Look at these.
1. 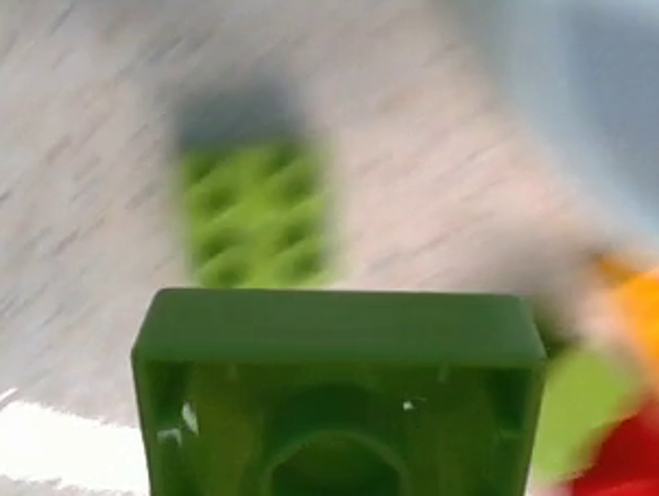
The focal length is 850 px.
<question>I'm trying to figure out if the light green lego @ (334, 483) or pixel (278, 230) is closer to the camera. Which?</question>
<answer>Going with the light green lego @ (334, 483).</answer>
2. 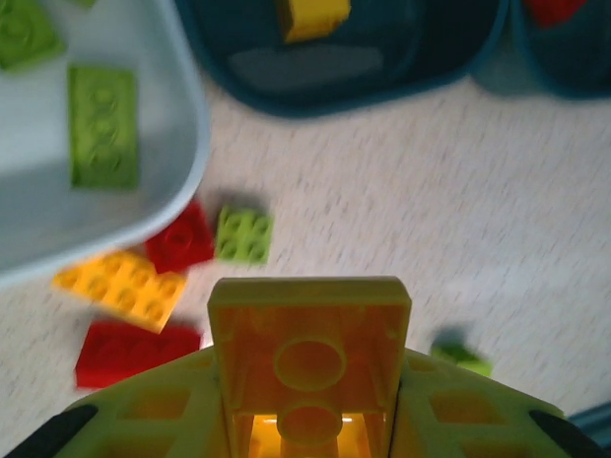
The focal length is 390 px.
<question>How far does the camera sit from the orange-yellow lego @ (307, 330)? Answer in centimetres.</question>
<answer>I'd say 5.9cm.</answer>
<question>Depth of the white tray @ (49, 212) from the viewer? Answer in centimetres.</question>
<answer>I'd estimate 21.0cm.</answer>
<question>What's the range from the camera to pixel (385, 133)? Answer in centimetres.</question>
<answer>I'd estimate 25.8cm.</answer>
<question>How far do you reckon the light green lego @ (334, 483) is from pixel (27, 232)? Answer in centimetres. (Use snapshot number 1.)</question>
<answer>It comes to 13.0cm.</answer>
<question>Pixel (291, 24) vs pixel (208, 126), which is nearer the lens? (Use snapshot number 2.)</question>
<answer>Pixel (208, 126), it seems.</answer>
